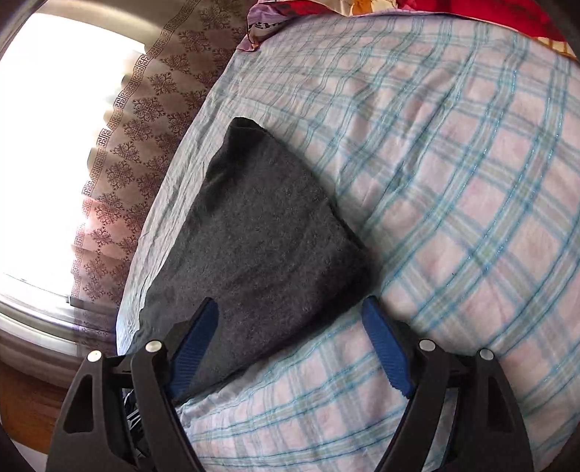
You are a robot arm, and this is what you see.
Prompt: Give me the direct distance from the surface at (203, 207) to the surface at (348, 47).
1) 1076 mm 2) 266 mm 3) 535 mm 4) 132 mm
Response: 2

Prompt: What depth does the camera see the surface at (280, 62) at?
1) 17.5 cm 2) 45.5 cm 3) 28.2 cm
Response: 3

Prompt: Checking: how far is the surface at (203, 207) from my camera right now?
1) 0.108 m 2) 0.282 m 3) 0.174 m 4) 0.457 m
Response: 2

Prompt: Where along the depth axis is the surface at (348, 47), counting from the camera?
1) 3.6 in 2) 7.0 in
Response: 2

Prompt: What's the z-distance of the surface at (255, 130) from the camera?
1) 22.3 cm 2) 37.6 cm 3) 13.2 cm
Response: 1

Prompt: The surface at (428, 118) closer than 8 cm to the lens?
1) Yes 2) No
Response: 2

